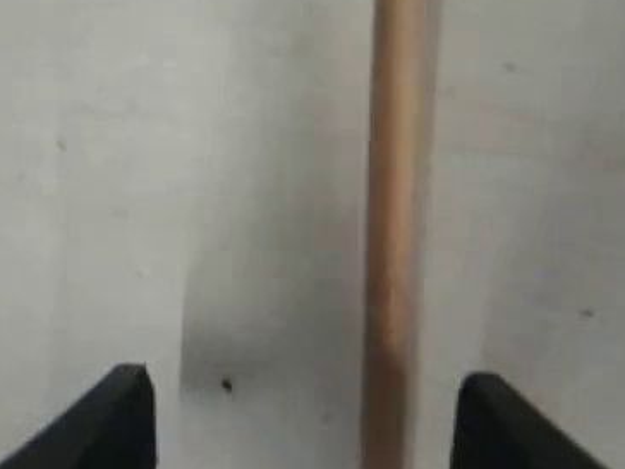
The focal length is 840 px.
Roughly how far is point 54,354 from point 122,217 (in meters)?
0.028

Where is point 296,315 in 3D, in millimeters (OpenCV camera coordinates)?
(-3, 13, 135)

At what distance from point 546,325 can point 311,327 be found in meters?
0.036

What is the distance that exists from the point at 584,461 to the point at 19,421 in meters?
0.098

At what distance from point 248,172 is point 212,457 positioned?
0.051 meters

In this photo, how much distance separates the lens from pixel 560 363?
0.431ft

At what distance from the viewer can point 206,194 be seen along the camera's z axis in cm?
13.1

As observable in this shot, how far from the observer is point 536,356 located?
0.132 meters

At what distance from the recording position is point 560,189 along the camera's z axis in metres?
0.124

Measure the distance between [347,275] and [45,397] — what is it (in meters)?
0.058

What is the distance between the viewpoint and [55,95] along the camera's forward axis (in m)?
0.130

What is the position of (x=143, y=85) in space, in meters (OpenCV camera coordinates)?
(-0.026, -0.023, 0.128)

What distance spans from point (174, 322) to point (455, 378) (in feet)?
0.151

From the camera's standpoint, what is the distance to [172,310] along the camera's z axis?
13.8 cm

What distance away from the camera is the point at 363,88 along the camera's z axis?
123 millimetres

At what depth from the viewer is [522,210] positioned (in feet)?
0.411

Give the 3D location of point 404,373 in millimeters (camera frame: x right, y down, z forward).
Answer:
(15, 22, 136)

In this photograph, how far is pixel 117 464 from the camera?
3.84 inches
